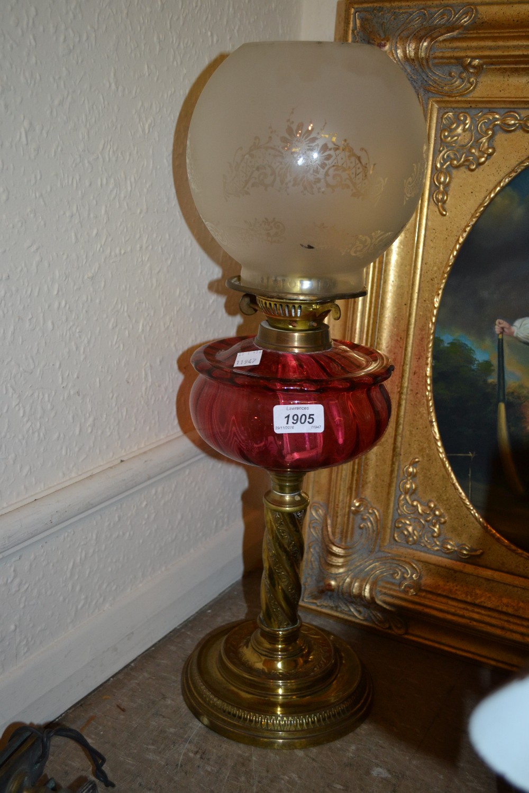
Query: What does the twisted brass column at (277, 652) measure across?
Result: 135 millimetres.
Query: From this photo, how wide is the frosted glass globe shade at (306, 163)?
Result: 172 millimetres.
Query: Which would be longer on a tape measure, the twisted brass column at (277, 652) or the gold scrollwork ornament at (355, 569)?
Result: The twisted brass column.
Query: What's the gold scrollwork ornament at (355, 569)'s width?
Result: 85 millimetres.
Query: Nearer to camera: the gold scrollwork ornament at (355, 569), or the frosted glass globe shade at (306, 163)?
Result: The frosted glass globe shade.
